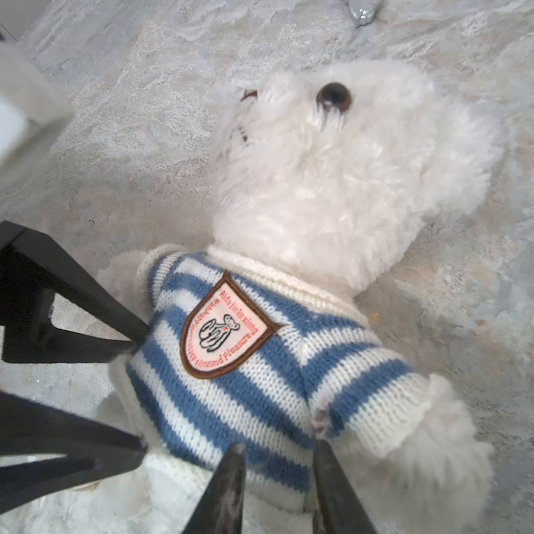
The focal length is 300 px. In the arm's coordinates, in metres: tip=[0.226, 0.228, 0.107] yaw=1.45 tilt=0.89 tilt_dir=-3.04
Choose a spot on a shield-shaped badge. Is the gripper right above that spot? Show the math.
Shield-shaped badge: pixel (226, 330)
Spot straight below the gripper: (277, 455)
Gap right in the image: about -0.018 m
Gap up in the image: about 0.041 m
Image right, in the arm's axes = (cos(yaw), sin(yaw)) = (cos(1.45), sin(1.45)) = (0.121, 0.993)
Image up, in the arm's axes = (-sin(yaw), cos(yaw)) = (-0.993, 0.121)
Move = gap right * image right + gap up * image up = -0.018 * (0.121, 0.993) + 0.041 * (-0.993, 0.121) = (-0.043, -0.013) m
Goal = tip + move = (0.226, 0.228) + (-0.043, -0.013) = (0.183, 0.215) m
Length of the move = sqrt((-0.043)^2 + (-0.013)^2) = 0.045 m
Lined up (within 0.02 m)? 0.045 >= 0.02, so no
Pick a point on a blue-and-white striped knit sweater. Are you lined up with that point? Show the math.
Blue-and-white striped knit sweater: pixel (252, 383)
Spot straight below the gripper: (277, 455)
Gap right in the image: about -0.007 m
Gap up in the image: about 0.021 m
Image right, in the arm's axes = (cos(yaw), sin(yaw)) = (cos(1.45), sin(1.45)) = (0.121, 0.993)
Image up, in the arm's axes = (-sin(yaw), cos(yaw)) = (-0.993, 0.121)
Move = gap right * image right + gap up * image up = -0.007 * (0.121, 0.993) + 0.021 * (-0.993, 0.121) = (-0.022, -0.004) m
Goal = tip + move = (0.226, 0.228) + (-0.022, -0.004) = (0.204, 0.224) m
Length of the move = sqrt((-0.022)^2 + (-0.004)^2) = 0.022 m
Lined up (within 0.02 m)? 0.022 >= 0.02, so no
